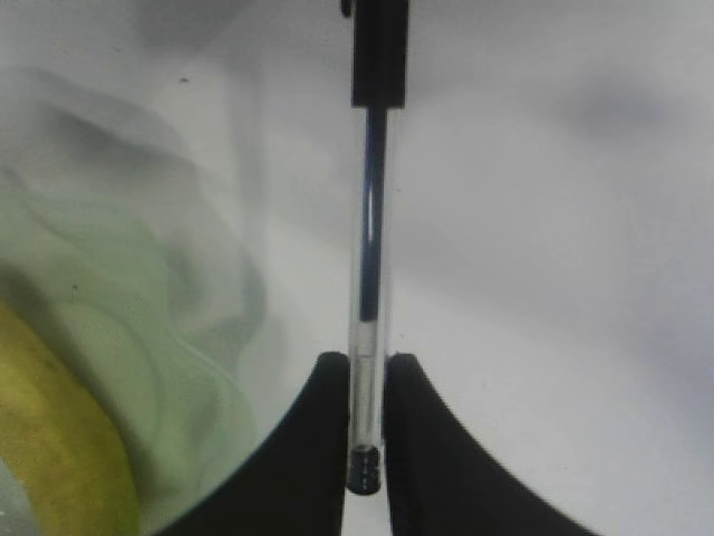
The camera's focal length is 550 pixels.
how much farther is the surface at (180, 403) compared to the surface at (398, 79)
(a) 24.0 centimetres
(b) 14.0 centimetres
b

What's the depth of the surface at (123, 334) in this frame?
(a) 51.1 centimetres
(b) 24.8 centimetres
b

How far is the surface at (123, 334) located from the surface at (117, 134)?
(a) 8.9 centimetres
(b) 13.6 centimetres
(c) 5.8 centimetres
a

camera to the surface at (114, 20) distance pls
(a) 14.1 centimetres
(b) 23.7 centimetres
b

From the camera, how far is the surface at (117, 134)?
(a) 107.7 centimetres
(b) 24.2 centimetres
(c) 11.5 centimetres
(d) 51.0 centimetres
b

How far back from the lens is the surface at (471, 142)?
(a) 32.6 centimetres
(b) 21.2 centimetres
(c) 49.9 centimetres
b

Could you estimate how far the surface at (335, 459) is from the camera?
(a) 18.6 centimetres
(b) 27.7 centimetres
(c) 12.5 centimetres
(d) 8.4 centimetres
d

